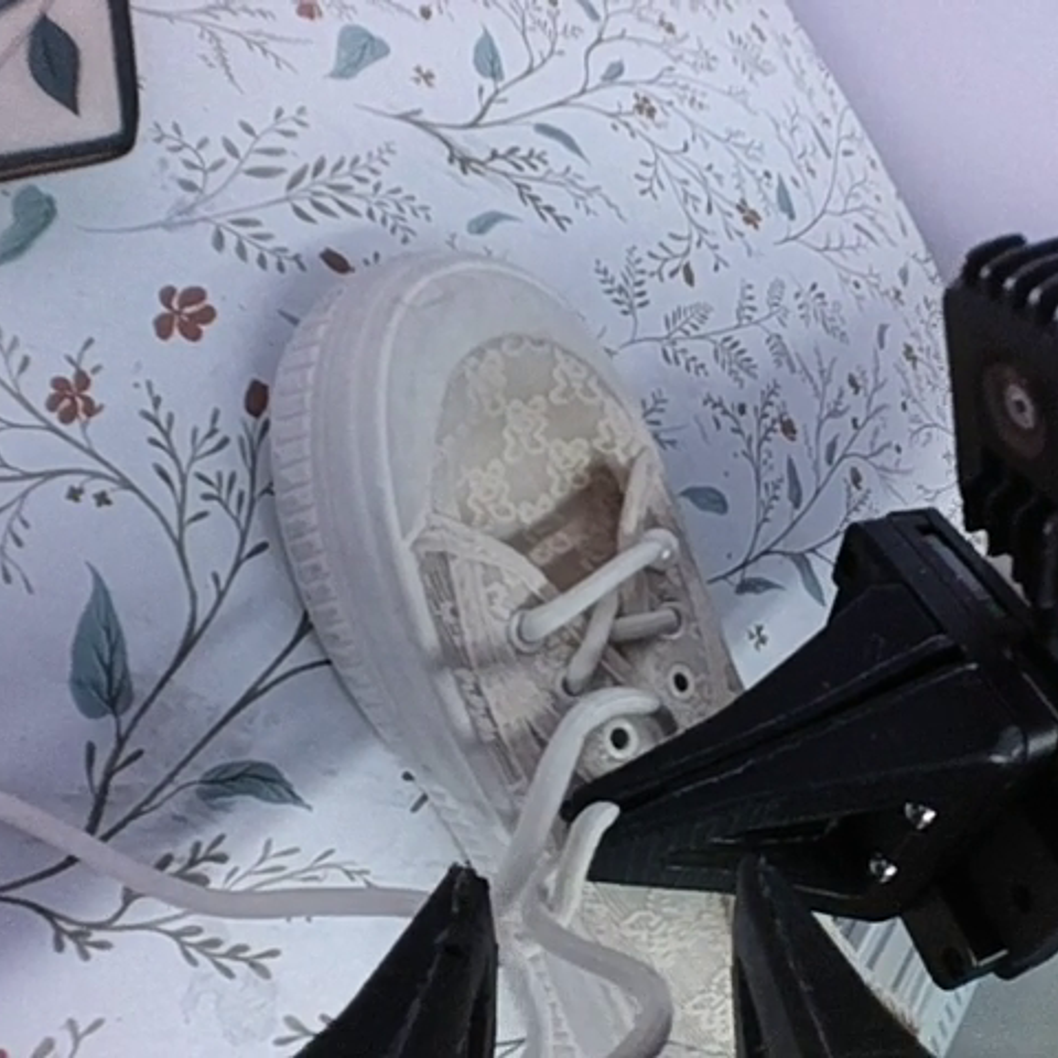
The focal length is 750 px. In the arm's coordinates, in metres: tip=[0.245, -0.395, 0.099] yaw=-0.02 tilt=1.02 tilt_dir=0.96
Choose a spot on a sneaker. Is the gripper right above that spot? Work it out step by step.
Sneaker: at (494, 567)
Going straight down, the gripper lands at: (347, 837)
Gap right in the picture: about 0.007 m
Gap up in the picture: about 0.057 m
Picture right, in the arm's axes = (cos(yaw), sin(yaw)) = (cos(-0.02), sin(-0.02)) = (1.000, -0.020)
Picture up, in the arm's axes = (-sin(yaw), cos(yaw)) = (0.020, 1.000)
Move = gap right * picture right + gap up * picture up = 0.007 * (1.000, -0.020) + 0.057 * (0.020, 1.000) = (0.008, 0.057) m
Goal = tip + move = (0.245, -0.395) + (0.008, 0.057) = (0.253, -0.338) m
Length of the move = sqrt(0.008^2 + 0.057^2) = 0.058 m
Lined up (within 0.02 m)? 0.058 >= 0.02, so no
